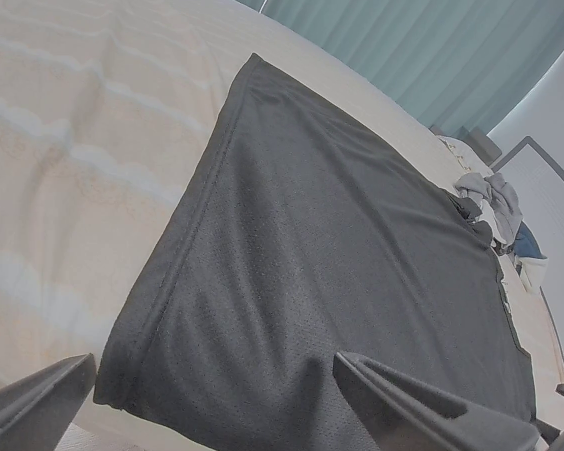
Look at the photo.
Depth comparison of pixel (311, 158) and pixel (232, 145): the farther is pixel (311, 158).
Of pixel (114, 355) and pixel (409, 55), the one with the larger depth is pixel (409, 55).
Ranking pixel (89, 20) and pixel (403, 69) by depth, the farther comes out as pixel (403, 69).
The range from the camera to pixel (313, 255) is 155 mm.
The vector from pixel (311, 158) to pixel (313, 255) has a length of 106 mm.
